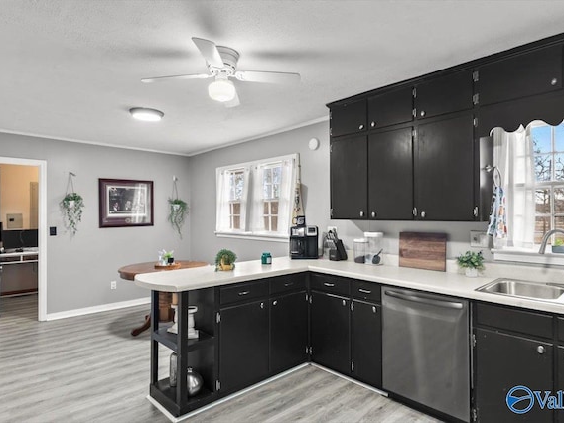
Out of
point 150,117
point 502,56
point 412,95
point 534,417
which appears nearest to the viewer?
point 534,417

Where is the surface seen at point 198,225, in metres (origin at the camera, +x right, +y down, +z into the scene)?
(-1.46, 0.25, 6.29)

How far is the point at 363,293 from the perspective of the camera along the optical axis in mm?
2941

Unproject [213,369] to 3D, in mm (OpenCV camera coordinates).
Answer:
(-515, 1205, 2744)

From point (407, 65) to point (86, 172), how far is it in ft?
15.4

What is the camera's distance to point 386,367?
110 inches

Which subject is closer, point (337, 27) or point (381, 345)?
point (337, 27)

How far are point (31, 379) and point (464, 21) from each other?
170 inches

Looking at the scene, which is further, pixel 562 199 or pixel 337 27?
pixel 562 199

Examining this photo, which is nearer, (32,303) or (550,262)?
(550,262)

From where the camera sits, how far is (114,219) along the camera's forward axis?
5638 mm

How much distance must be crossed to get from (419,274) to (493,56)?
5.59 feet

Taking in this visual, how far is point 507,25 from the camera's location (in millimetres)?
2096

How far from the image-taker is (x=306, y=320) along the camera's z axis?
3381mm

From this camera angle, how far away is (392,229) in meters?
3.46

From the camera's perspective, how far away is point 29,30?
215 centimetres

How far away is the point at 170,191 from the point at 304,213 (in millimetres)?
2956

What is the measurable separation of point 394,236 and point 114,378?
2.85 m

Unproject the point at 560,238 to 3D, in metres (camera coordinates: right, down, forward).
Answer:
(2.06, 0.20, 2.60)

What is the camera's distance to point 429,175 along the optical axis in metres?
2.87

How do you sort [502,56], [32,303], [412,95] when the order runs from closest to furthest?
[502,56]
[412,95]
[32,303]

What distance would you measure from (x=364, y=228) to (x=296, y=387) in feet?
5.41

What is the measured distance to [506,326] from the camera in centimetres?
215
